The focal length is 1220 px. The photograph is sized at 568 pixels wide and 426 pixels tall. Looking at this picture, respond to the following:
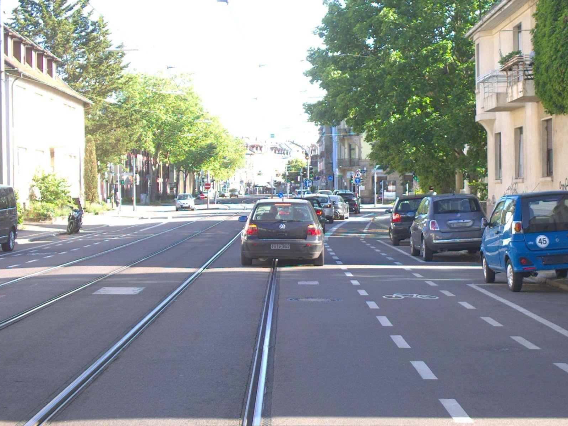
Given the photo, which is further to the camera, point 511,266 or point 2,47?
point 2,47

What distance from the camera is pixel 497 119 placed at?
40173mm

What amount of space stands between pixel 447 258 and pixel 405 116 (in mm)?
17401

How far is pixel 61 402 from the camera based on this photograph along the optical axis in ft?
29.6

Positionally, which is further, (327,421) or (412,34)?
(412,34)

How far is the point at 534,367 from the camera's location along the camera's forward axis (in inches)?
425

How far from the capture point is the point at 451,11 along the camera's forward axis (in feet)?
145

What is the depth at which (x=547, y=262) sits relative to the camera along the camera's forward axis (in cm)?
1850

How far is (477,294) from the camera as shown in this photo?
18.5 meters

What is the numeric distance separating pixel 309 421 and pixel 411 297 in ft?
32.3

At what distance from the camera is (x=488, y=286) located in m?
20.1

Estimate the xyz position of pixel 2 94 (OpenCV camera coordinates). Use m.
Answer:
(-13.86, -5.81, 60.09)

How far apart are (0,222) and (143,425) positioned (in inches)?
1028

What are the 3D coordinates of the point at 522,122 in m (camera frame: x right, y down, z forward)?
(7.27, -2.74, 36.99)

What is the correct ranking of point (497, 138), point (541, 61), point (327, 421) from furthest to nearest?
point (497, 138), point (541, 61), point (327, 421)

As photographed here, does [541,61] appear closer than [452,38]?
Yes

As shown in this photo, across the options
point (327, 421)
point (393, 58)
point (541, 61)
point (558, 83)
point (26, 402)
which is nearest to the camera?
point (327, 421)

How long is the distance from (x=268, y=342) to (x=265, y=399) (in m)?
3.20

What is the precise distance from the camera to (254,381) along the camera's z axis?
393 inches

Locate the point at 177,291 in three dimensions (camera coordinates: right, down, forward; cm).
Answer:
(-165, 121, 1895)

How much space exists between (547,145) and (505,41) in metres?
7.41

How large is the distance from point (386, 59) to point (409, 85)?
207cm

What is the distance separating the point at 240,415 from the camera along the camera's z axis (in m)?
8.47
